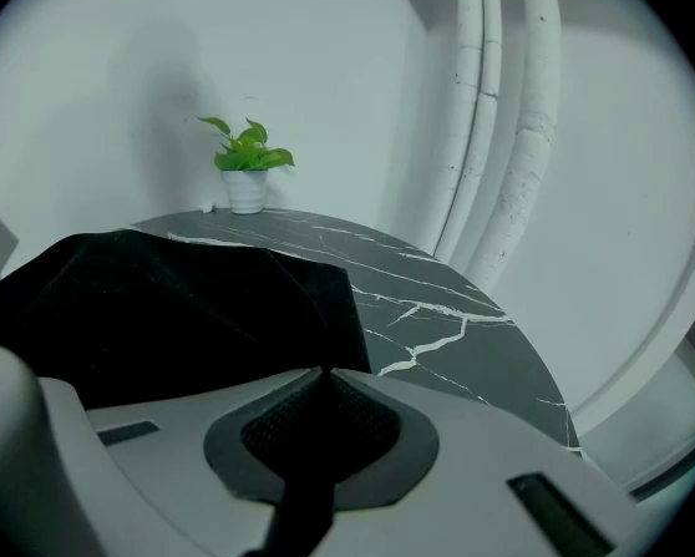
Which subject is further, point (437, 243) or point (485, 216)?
point (437, 243)

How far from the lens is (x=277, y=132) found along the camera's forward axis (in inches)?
16.08

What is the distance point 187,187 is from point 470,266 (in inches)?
29.22

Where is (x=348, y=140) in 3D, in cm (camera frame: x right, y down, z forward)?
(1.0, -44.3, 52.8)

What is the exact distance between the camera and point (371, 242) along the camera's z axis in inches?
13.22

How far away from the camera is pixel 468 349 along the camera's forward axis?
0.148 m

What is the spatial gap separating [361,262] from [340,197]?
17.78 inches

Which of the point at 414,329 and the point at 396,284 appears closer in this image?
the point at 414,329

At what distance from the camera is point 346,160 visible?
0.564 m

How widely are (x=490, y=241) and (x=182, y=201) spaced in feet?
2.476

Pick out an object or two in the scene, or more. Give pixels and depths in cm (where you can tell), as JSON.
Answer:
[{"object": "plant", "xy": [245, 163], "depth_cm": 32.4}, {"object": "bag", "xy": [167, 314]}]

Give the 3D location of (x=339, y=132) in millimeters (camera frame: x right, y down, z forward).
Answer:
(-16, -452, 500)

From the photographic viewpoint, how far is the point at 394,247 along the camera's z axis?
0.331 meters

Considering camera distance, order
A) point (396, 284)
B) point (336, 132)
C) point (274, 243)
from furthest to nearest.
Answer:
point (336, 132) → point (274, 243) → point (396, 284)

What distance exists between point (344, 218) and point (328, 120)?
0.333 m

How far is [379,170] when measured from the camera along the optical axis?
655 millimetres

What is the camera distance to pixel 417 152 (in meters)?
0.648

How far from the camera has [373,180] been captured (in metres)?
0.662
